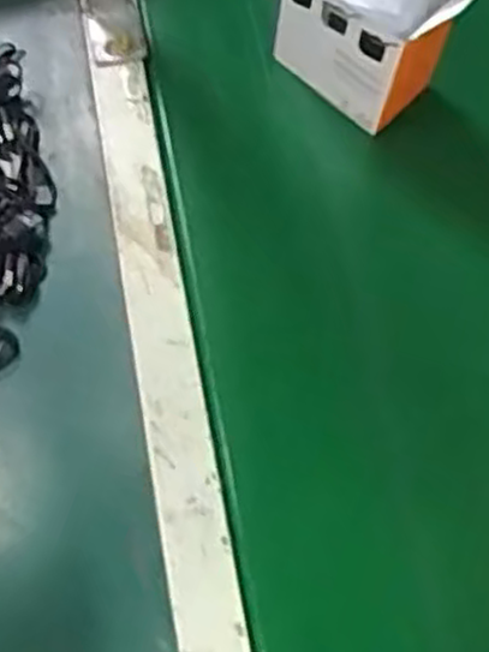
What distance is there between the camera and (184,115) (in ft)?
2.184

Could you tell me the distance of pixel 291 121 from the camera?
66.1 cm

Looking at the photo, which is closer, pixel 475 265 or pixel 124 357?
pixel 124 357

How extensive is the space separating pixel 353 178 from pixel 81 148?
0.656ft

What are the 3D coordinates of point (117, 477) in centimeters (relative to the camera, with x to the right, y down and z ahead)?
(-7.8, 9.2, 55.0)

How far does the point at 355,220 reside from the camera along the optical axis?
0.653 meters

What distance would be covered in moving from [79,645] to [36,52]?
1.343 feet

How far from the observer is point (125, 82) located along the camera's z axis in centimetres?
63.6

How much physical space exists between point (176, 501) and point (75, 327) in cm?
12.8

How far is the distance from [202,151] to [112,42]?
4.18 inches

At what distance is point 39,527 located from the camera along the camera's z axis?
54.5 cm

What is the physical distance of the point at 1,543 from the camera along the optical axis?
21.34 inches

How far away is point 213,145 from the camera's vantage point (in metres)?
0.666

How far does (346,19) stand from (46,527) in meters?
0.368

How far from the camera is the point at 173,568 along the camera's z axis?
53.2 centimetres

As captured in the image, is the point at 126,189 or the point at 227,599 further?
the point at 126,189

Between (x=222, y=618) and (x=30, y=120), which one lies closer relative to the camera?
(x=222, y=618)

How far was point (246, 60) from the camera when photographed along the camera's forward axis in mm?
667

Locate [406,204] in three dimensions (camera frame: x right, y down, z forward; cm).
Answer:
(11.7, -8.8, 65.2)

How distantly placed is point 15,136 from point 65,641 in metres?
0.331
